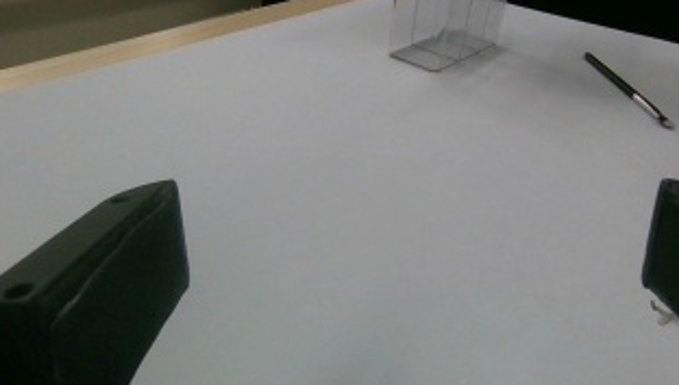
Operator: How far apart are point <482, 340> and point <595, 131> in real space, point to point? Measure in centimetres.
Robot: Approx. 23 cm
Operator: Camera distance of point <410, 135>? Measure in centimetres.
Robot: Approx. 34 cm
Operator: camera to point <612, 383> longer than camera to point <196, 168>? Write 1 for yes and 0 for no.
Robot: 0
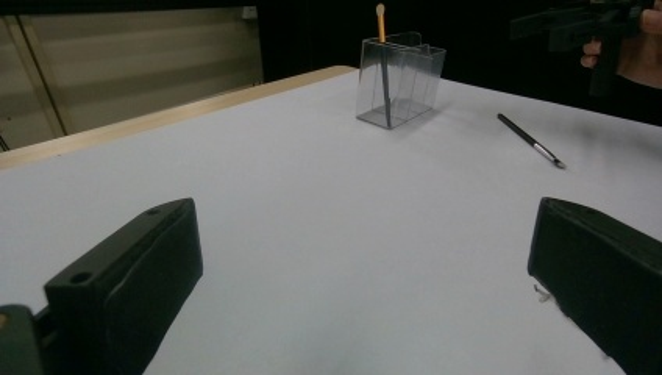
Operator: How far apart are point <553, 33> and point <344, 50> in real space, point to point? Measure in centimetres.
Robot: Approx. 98 cm
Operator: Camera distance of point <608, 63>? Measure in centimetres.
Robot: Approx. 40 cm
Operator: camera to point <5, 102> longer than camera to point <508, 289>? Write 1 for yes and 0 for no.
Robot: 1
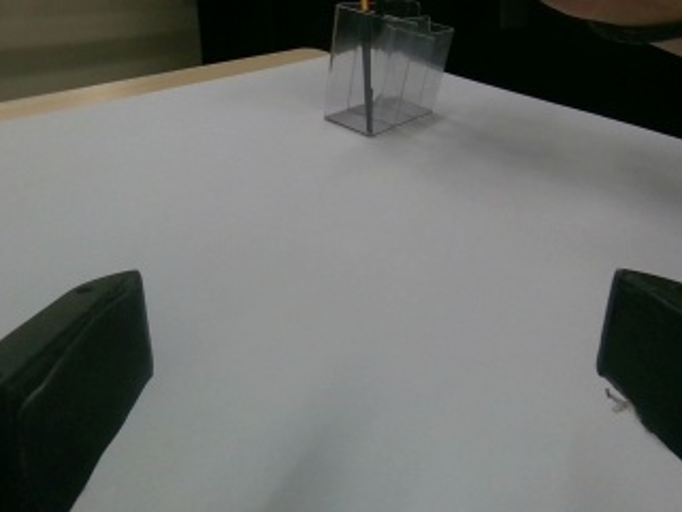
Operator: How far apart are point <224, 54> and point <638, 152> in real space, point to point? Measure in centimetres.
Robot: Approx. 123 cm
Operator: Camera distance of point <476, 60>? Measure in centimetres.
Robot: Approx. 90 cm
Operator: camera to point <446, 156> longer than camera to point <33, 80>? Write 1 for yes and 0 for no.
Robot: 0
